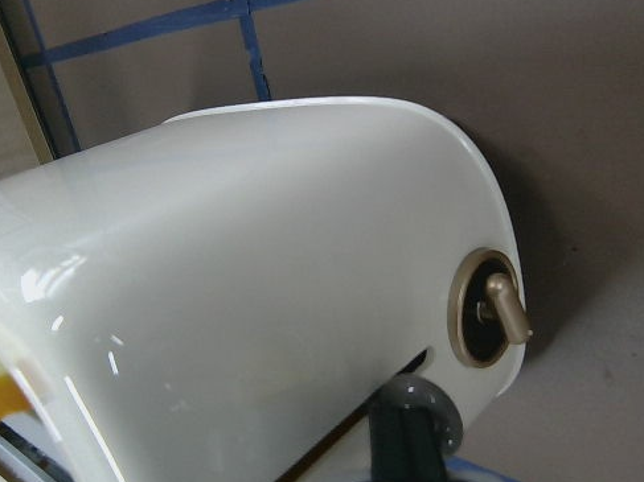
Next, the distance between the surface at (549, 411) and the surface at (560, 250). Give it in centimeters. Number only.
7.7
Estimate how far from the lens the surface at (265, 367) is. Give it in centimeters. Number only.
15.0
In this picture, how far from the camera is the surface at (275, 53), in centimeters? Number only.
28.1
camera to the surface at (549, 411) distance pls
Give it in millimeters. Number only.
252
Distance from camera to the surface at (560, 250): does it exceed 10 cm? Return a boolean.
True
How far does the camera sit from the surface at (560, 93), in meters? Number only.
0.193
